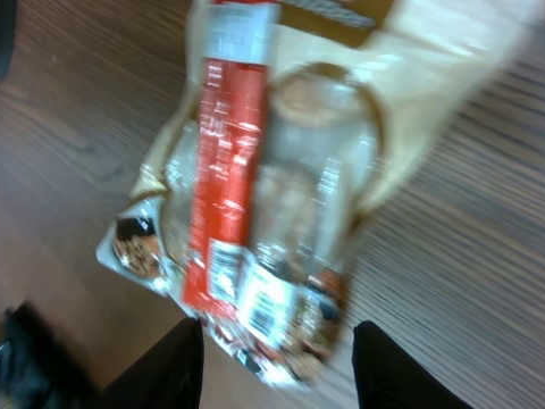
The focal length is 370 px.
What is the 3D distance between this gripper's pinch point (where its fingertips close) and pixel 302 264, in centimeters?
7.7

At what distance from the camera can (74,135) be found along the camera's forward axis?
29.4cm

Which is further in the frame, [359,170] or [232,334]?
[232,334]

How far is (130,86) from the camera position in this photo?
9.85 inches

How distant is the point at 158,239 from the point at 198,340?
0.437 feet

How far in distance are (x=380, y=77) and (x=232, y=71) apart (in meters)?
0.06

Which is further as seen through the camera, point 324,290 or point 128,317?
point 128,317

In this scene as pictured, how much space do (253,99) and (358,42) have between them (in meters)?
0.05

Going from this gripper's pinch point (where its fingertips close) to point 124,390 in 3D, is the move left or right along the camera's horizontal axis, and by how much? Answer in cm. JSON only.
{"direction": "left", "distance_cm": 2.6}

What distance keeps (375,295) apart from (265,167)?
0.269 ft

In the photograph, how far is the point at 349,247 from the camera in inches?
6.91

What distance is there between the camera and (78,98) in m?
0.28

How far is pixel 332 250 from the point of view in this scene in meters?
0.17

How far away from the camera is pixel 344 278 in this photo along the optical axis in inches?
7.12

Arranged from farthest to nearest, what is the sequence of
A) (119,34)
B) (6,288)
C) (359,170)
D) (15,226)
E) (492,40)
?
(6,288) → (15,226) → (119,34) → (359,170) → (492,40)

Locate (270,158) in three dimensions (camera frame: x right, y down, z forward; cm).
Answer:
(-0.1, -2.1, 17.1)

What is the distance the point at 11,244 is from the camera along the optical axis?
38.1 cm

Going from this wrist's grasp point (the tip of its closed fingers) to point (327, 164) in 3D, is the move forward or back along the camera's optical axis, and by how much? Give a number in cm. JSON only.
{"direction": "forward", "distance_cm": 6.5}

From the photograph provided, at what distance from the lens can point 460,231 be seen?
15.4 cm

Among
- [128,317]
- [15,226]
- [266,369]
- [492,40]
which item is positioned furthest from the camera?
[15,226]

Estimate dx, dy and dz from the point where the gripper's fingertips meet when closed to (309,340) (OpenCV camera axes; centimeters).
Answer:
(1.6, 3.2, 8.5)

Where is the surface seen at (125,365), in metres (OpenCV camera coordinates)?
(-0.120, 0.131, 0.303)

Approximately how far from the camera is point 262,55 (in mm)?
158

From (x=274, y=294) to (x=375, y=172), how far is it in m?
0.07

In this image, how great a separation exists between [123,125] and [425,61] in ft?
0.67

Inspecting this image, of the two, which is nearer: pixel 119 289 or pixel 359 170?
pixel 359 170

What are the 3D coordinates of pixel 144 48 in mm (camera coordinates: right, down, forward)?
(-82, -100, 237)
